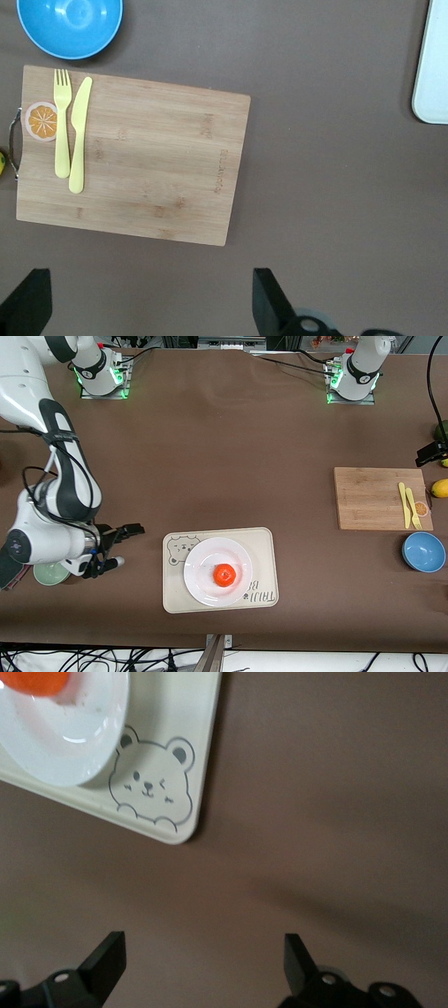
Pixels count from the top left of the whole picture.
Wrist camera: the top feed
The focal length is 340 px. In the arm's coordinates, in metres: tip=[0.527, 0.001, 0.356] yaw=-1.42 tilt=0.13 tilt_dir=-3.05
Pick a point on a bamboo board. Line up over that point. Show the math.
Bamboo board: pixel (154, 160)
Going straight down, the gripper lands at: (169, 136)
Error right in the picture ≈ -0.023 m
Error up in the picture ≈ -0.035 m
Picture right, in the arm's axes = (cos(yaw), sin(yaw)) = (cos(-1.42), sin(-1.42)) = (0.150, -0.989)
Picture up, in the arm's axes = (-sin(yaw), cos(yaw)) = (0.989, 0.150)
Move = error right · picture right + error up · picture up = -0.023 · (0.150, -0.989) + (-0.035) · (0.989, 0.150) = (-0.038, 0.017) m
Target = tip + move = (0.527, 0.001) + (-0.038, 0.017) = (0.489, 0.018) m
Distance to move = √((-0.038)² + 0.017²) = 0.042 m
Lined up before moving (within 0.02 m)? 0.042 ≥ 0.02, so no
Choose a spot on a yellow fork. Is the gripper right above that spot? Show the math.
Yellow fork: pixel (63, 124)
Going straight down, the gripper lands at: (169, 136)
Error right in the picture ≈ -0.152 m
Error up in the picture ≈ 0.022 m
Picture right, in the arm's axes = (cos(yaw), sin(yaw)) = (cos(-1.42), sin(-1.42)) = (0.150, -0.989)
Picture up, in the arm's axes = (-sin(yaw), cos(yaw)) = (0.989, 0.150)
Move = error right · picture right + error up · picture up = -0.152 · (0.150, -0.989) + 0.022 · (0.989, 0.150) = (-0.001, 0.154) m
Target = tip + move = (0.527, 0.001) + (-0.001, 0.154) = (0.526, 0.155) m
Distance to move = √((-0.001)² + 0.154²) = 0.154 m
Lined up (within 0.02 m)? 0.154 ≥ 0.02, so no
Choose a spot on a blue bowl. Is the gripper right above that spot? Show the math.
Blue bowl: pixel (70, 0)
Going straight down, the gripper lands at: (169, 136)
Error right in the picture ≈ -0.132 m
Error up in the picture ≈ 0.193 m
Picture right, in the arm's axes = (cos(yaw), sin(yaw)) = (cos(-1.42), sin(-1.42)) = (0.150, -0.989)
Picture up, in the arm's axes = (-sin(yaw), cos(yaw)) = (0.989, 0.150)
Move = error right · picture right + error up · picture up = -0.132 · (0.150, -0.989) + 0.193 · (0.989, 0.150) = (0.171, 0.159) m
Target = tip + move = (0.527, 0.001) + (0.171, 0.159) = (0.698, 0.160) m
Distance to move = √(0.171² + 0.159²) = 0.233 m
Lined up (within 0.02 m)? 0.233 ≥ 0.02, so no
